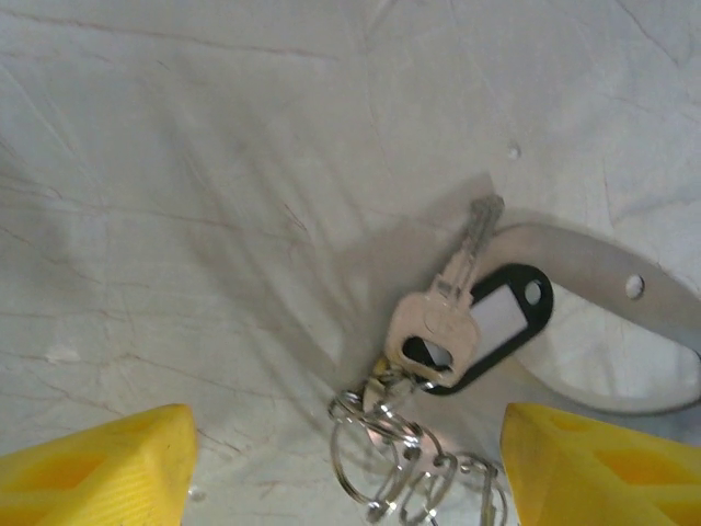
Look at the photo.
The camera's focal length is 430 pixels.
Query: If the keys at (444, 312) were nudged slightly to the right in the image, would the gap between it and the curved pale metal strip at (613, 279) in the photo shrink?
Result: yes
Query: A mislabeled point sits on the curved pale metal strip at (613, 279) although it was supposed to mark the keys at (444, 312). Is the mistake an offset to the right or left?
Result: right
